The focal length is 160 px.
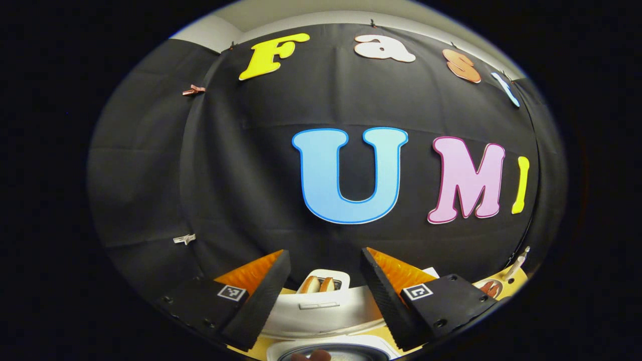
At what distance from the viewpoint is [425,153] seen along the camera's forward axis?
0.372m

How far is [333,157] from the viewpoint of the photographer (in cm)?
42.6

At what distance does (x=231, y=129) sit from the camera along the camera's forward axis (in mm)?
480

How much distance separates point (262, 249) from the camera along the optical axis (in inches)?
19.79

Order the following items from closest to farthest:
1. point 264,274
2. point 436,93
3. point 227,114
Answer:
point 264,274 < point 436,93 < point 227,114

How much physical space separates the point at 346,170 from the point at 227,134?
440 mm

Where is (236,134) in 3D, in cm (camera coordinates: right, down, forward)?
(-29.3, -19.3, 48.0)

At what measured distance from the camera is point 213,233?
1.668 feet

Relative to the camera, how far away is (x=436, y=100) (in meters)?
0.338

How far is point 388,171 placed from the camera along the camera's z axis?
399 mm

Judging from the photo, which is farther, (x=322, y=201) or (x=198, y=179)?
(x=198, y=179)

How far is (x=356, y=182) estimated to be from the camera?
42.0 centimetres

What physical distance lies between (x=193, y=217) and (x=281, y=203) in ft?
1.361

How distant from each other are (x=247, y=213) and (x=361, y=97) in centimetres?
54.9

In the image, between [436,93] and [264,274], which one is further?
[436,93]

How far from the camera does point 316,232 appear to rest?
45.7 cm

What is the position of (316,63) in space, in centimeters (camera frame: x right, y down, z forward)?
(-1.5, -46.9, 40.4)

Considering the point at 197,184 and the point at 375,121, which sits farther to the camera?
the point at 197,184

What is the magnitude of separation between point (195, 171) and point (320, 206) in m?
0.520

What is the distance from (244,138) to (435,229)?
2.298 feet

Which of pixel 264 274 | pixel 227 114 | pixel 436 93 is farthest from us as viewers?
pixel 227 114

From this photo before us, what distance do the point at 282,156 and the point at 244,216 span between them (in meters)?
0.273

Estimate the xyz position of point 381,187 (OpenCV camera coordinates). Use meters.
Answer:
(0.161, 0.013, 0.407)
